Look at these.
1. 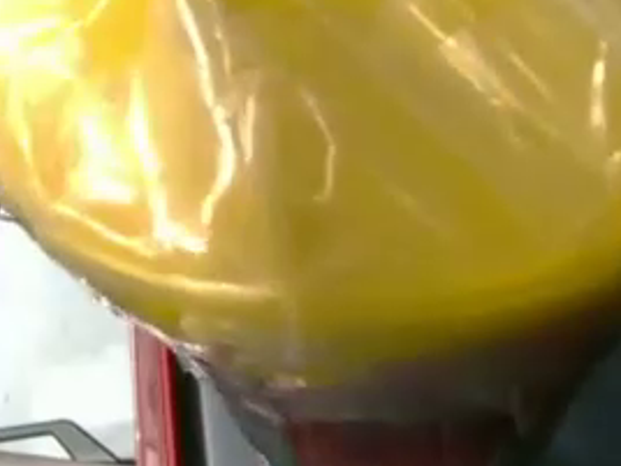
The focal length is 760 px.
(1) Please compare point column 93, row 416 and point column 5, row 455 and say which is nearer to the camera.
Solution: point column 5, row 455
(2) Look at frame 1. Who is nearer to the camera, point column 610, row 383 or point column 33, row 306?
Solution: point column 610, row 383
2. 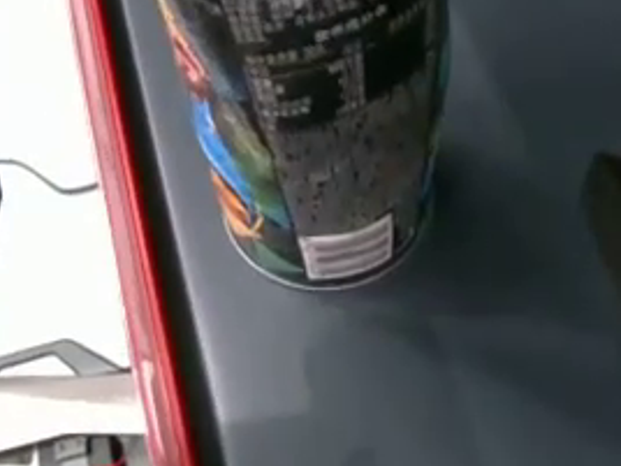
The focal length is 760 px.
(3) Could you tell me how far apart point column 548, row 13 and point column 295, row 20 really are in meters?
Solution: 0.18
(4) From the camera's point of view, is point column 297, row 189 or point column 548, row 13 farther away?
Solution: point column 548, row 13
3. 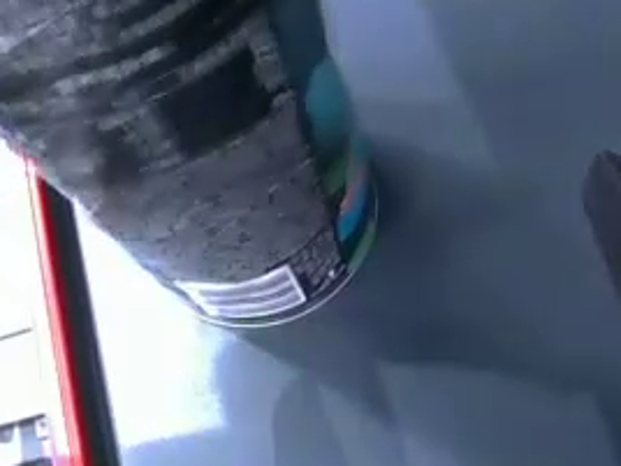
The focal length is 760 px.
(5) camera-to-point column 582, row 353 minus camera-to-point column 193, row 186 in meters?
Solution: 0.06
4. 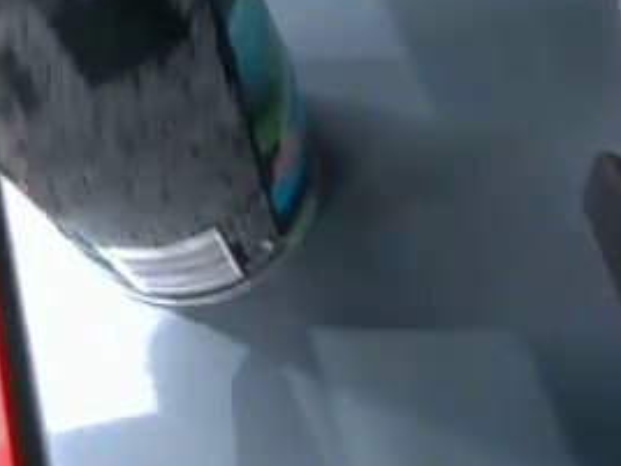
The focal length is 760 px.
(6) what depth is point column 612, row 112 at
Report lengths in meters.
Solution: 0.19
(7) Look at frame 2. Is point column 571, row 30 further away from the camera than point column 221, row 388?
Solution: Yes.
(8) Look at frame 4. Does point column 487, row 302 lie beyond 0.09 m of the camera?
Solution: Yes.
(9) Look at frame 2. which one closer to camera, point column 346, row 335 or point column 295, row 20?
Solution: point column 295, row 20
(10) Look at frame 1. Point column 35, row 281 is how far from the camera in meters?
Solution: 1.31
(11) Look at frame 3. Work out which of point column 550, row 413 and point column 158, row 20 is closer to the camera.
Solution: point column 158, row 20
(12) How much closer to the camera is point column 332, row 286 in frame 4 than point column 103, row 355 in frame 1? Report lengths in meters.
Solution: 1.05
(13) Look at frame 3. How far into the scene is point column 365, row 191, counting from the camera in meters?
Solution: 0.19
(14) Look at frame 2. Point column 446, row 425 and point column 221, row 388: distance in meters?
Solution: 0.07
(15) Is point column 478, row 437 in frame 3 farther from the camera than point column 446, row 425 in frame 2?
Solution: No.
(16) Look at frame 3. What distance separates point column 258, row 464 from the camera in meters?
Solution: 0.19
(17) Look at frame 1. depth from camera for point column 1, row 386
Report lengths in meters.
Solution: 1.22
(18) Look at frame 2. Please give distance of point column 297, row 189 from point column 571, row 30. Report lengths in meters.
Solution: 0.15
